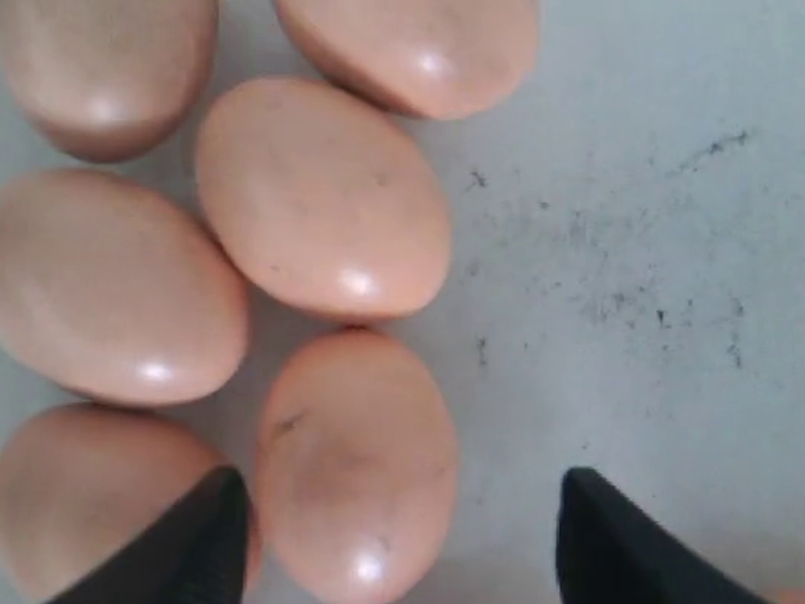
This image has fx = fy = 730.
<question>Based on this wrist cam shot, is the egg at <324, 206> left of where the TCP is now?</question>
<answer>yes</answer>
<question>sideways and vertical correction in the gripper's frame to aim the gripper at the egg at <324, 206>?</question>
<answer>It's 0.02m left and 0.05m up in the gripper's frame.</answer>
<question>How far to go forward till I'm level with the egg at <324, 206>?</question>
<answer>0.03m or so.</answer>
